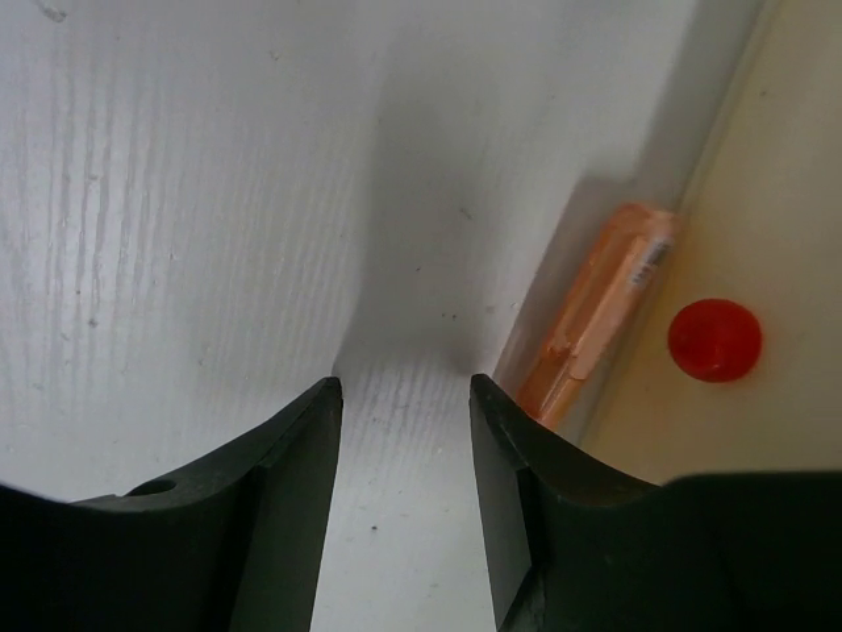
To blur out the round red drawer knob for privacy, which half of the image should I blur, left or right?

right

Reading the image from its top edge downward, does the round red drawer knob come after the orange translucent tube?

yes

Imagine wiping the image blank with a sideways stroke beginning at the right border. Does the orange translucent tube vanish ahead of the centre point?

yes

